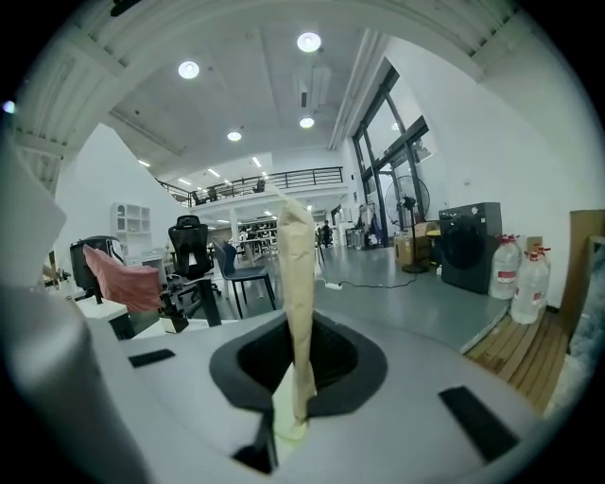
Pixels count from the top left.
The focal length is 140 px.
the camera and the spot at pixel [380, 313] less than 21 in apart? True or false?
false
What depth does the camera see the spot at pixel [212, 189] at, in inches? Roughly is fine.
about 243 in
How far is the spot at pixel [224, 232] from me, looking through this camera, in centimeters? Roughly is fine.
about 756 cm
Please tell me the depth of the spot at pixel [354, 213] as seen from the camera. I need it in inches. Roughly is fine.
about 213 in
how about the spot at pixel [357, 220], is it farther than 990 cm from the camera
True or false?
false
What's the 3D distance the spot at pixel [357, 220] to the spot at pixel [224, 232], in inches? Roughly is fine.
about 274 in
